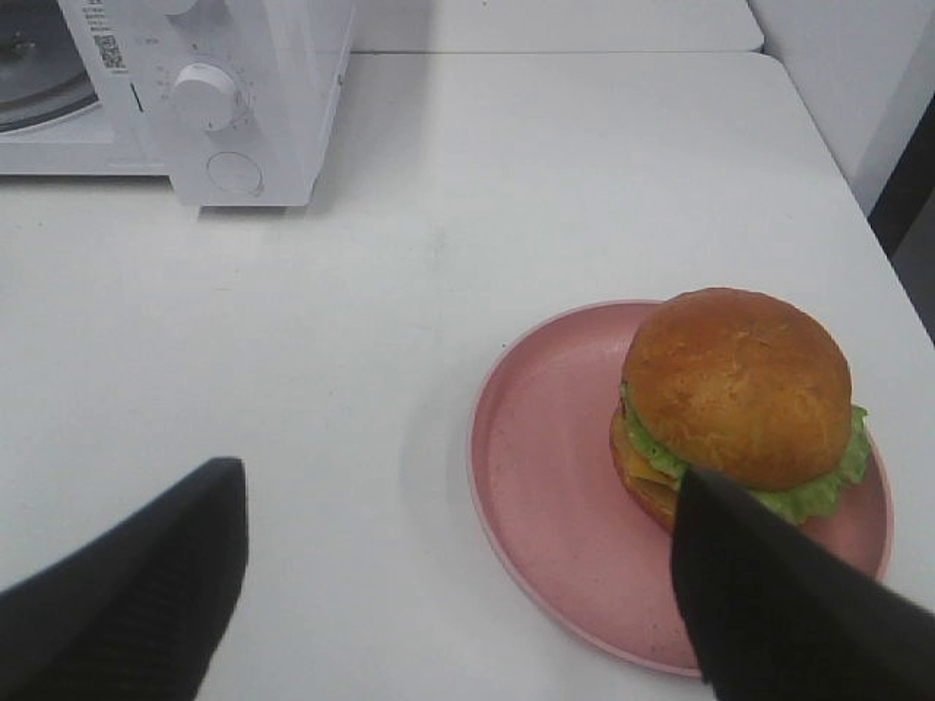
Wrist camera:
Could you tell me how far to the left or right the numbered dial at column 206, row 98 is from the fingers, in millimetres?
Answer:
Close to 146 mm to the left.
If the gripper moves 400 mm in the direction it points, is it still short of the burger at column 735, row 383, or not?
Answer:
no
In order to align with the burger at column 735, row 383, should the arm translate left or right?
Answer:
Pretty sure it's right.
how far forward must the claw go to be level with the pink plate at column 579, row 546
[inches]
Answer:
The pink plate at column 579, row 546: 7.7 in.
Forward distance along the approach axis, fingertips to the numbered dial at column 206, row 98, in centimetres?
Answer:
About 35.2 cm.
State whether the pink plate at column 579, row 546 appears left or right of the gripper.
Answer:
From what I can see, right.
